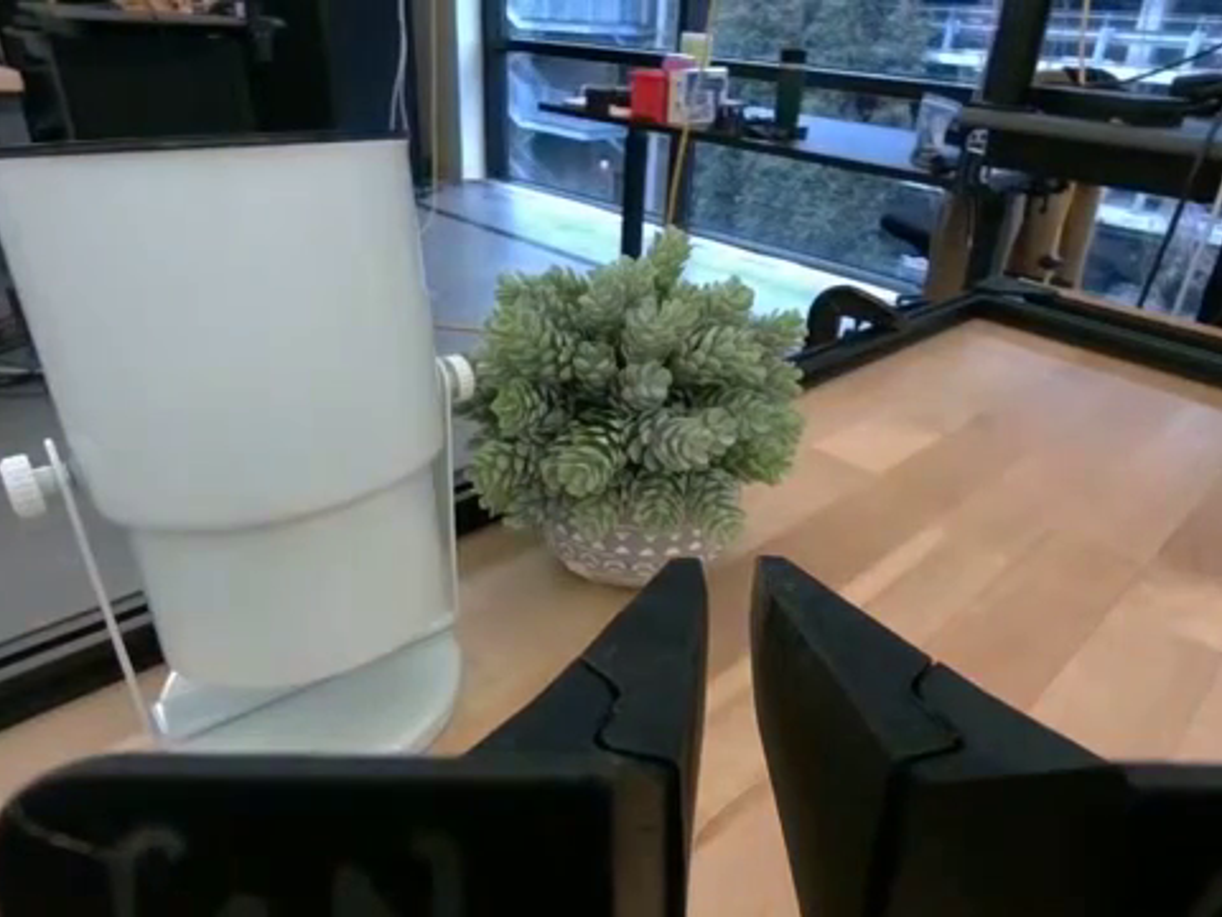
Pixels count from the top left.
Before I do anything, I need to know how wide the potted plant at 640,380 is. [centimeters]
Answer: 11.8 cm
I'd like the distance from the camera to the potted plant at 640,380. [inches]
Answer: 11.6 in
